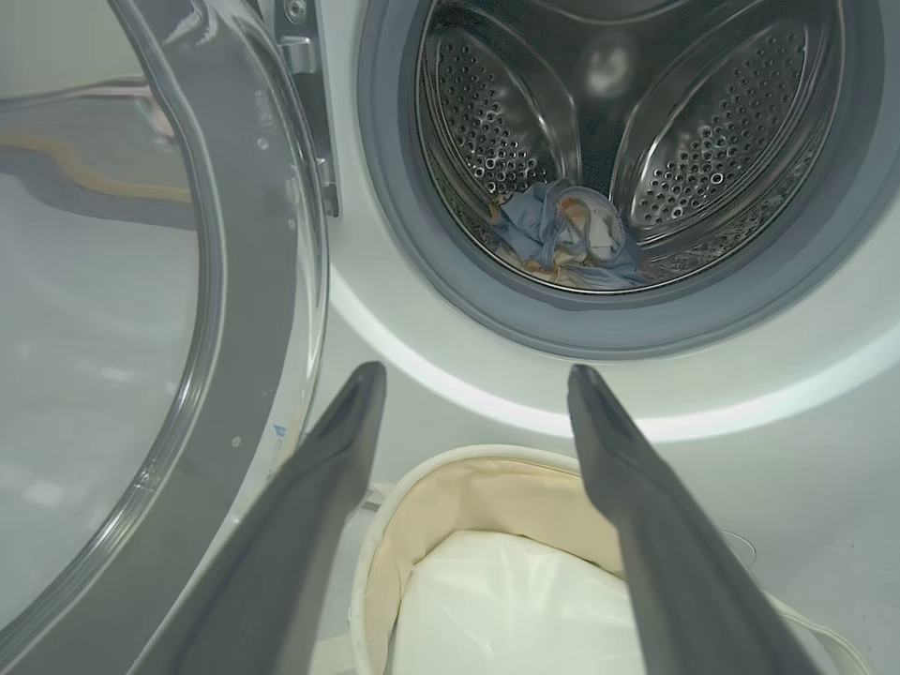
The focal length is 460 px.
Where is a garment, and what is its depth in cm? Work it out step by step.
Pixel: (558, 223)
Endpoints: (500, 208), (643, 262)
Span in pixels = √((643 − 500)² + (262 − 208)²) = 153 px
Actual span ≈ 15.6 cm
Depth = focal length × actual span / span in pixels = 460 × 15.6 / 153 = 46.9 cm
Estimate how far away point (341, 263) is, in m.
0.360
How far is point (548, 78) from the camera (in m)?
0.525
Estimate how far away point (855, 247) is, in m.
0.281
